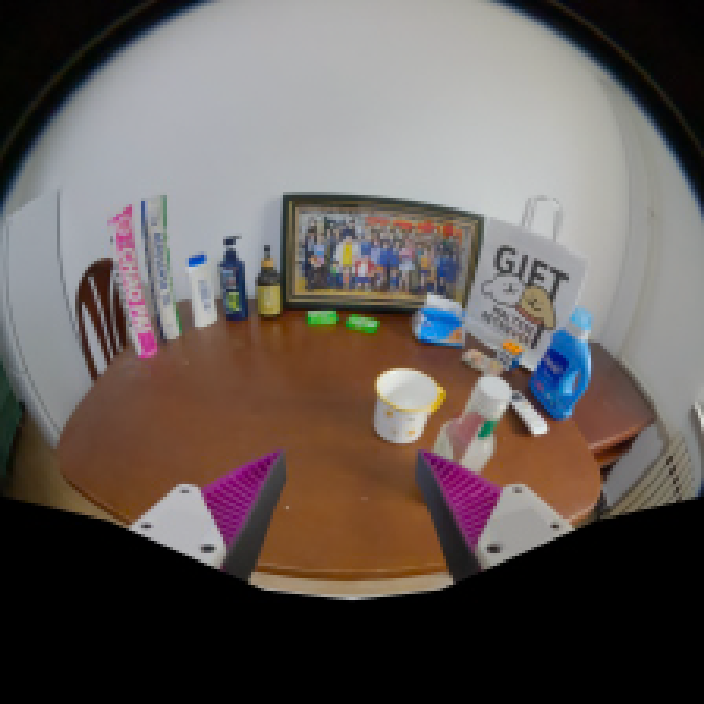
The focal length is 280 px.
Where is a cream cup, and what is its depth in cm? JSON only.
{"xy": [397, 419], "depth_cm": 39.3}
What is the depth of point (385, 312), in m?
0.830
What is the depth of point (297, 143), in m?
0.617
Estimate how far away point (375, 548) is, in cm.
27.9
